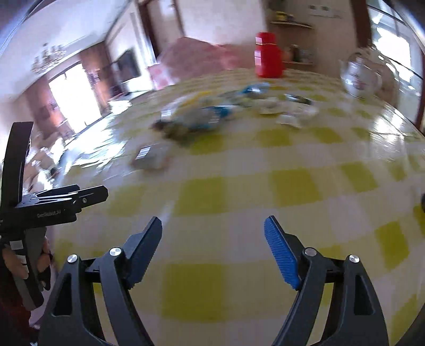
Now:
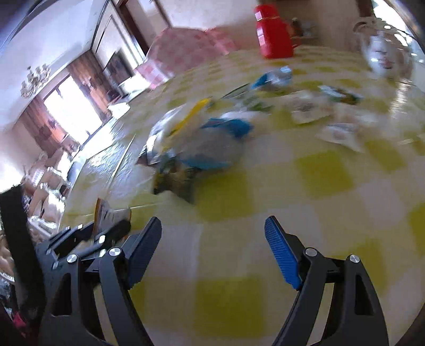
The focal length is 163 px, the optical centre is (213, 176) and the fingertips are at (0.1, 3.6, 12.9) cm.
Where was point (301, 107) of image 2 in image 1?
[267, 106]
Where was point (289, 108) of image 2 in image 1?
[260, 107]
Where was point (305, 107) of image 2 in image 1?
[270, 105]
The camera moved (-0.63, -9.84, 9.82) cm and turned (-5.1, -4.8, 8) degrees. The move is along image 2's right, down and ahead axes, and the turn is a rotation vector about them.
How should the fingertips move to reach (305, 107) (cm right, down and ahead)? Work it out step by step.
In image 1: (270, 105)
Lens distortion: large, but it mostly cancels out here
With the camera's turn undone = (270, 105) rotated by (5.1, 4.8, -8) degrees = (276, 75)
Shift in y = 75 - 107 = -32 px
Pixels from centre = 75 - 176 = -101 px
Depth = (focal length * move down - pixels from centre * move ahead) / shift = (163 * (-9.84) - (-101) * 9.82) / (-32) = (-1603.92 - (-991.82)) / (-32) = -612.1 / (-32) = 19.1 cm
Right of the camera: about 13.1 cm
Down from the camera: about -9.9 cm
From the fingertips = (right, down, depth) - fingertips = (13.1, -9.9, 19.1) - (0.1, 3.6, 12.9) = (13.0, -13.5, 6.2) cm
Is that point where the fingertips would close? no
